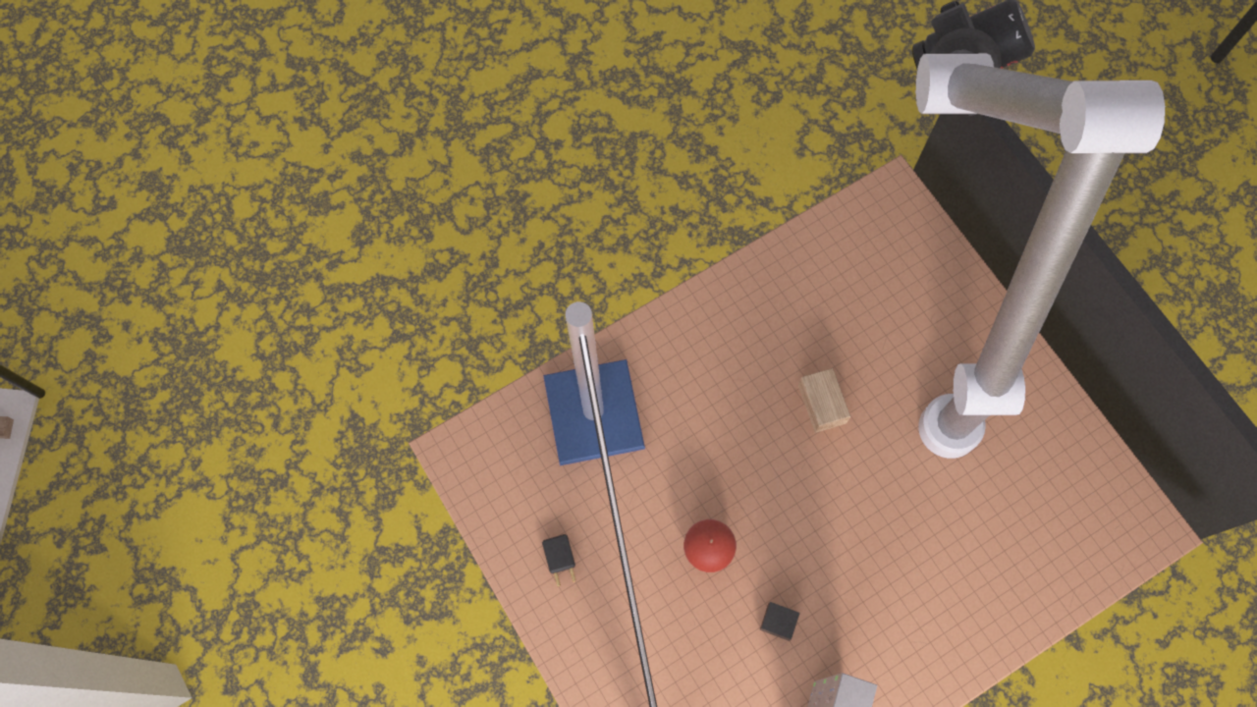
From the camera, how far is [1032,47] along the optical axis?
1.270 m

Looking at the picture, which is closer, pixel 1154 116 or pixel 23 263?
pixel 1154 116

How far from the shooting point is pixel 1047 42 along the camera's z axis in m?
2.615

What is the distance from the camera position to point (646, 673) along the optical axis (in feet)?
3.600

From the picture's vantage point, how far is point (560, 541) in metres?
1.367

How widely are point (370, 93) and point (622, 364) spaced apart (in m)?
1.427

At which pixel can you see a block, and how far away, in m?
[780, 621], 1.326 m

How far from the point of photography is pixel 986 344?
1188mm

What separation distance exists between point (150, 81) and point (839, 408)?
1.936 meters

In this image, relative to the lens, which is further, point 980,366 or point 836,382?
point 836,382

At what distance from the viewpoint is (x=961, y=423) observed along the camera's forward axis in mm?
1319

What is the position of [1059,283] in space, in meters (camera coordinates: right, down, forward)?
(0.401, -0.065, 1.070)

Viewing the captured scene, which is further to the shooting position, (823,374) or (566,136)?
(566,136)

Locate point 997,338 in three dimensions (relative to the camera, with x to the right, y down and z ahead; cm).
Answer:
(37.1, -1.5, 115.8)

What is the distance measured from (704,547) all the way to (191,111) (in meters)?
1.827

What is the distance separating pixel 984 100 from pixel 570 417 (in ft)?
2.042

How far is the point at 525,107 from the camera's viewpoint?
8.462 feet

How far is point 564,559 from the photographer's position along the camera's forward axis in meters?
1.361
